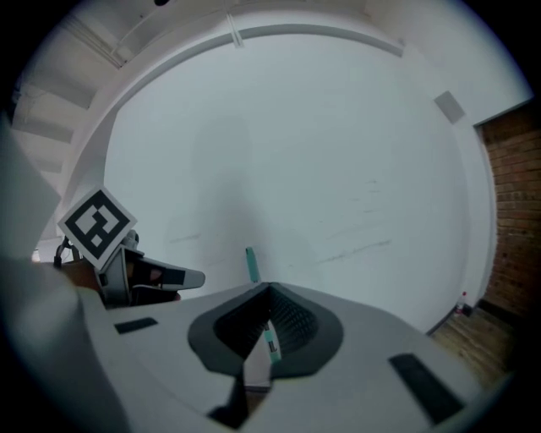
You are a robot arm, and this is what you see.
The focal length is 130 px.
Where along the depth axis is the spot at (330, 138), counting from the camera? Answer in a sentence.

I'd estimate 34.9 cm.

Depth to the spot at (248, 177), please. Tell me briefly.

Approximately 36.9 cm.

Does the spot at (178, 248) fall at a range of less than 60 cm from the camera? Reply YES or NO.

YES

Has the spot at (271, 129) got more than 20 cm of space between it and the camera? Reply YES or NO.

YES

